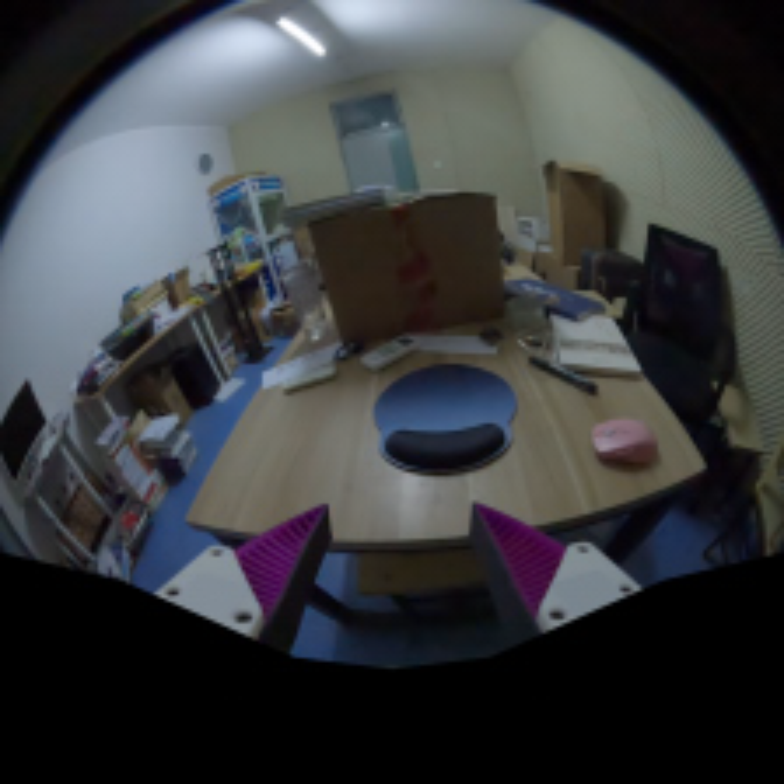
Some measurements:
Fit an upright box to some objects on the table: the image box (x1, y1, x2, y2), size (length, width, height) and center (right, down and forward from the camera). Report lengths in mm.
pink computer mouse: [592, 420, 658, 466], [108, 54, 35], [314, 69, 317] mm
blue mouse pad: [374, 364, 518, 472], [232, 223, 24], [86, 24, 467] mm

